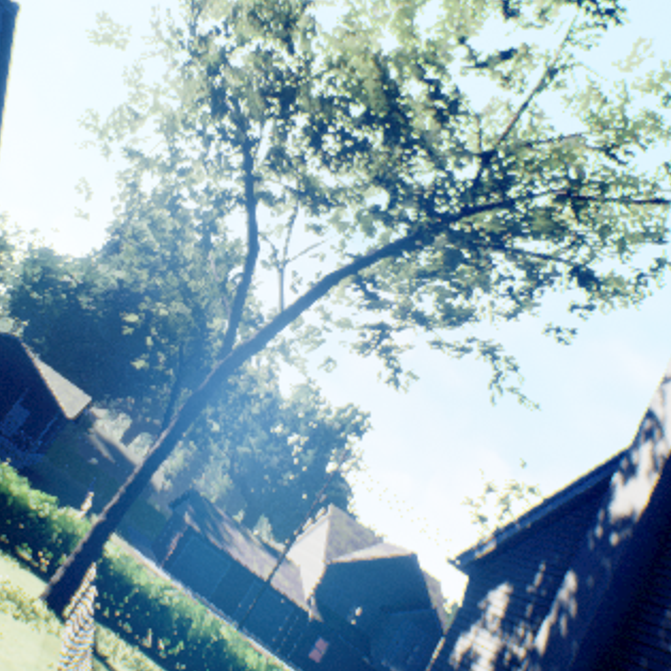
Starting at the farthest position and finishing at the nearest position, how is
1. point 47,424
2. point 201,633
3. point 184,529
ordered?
1. point 184,529
2. point 47,424
3. point 201,633

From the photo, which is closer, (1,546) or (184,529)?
(1,546)

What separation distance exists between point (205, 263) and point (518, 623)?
13.3 metres

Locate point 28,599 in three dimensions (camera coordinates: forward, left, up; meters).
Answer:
(17.59, 8.28, -7.06)

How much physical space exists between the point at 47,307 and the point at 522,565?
63.1 metres

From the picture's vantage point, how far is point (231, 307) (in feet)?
74.4

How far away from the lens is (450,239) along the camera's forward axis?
68.1ft

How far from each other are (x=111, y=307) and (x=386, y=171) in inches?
1904

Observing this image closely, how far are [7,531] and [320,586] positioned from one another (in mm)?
33664

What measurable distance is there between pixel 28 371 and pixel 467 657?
116 ft

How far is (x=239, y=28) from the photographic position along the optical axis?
19914mm

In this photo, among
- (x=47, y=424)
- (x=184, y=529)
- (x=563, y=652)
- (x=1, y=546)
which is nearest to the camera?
(x=563, y=652)

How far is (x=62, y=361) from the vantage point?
62214 millimetres

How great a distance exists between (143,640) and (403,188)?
55.9 feet

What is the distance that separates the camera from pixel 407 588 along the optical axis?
53.6m

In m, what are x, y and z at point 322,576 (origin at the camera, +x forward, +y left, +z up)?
(51.54, 1.42, -17.31)

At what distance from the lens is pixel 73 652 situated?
1379cm

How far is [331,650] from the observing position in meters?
51.0

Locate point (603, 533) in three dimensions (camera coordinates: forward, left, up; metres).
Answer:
(13.11, -4.45, -3.35)

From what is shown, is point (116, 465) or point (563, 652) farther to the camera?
point (116, 465)

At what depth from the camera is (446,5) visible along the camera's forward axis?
17.6 metres

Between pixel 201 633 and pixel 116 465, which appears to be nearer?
pixel 201 633

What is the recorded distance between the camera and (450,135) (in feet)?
59.0
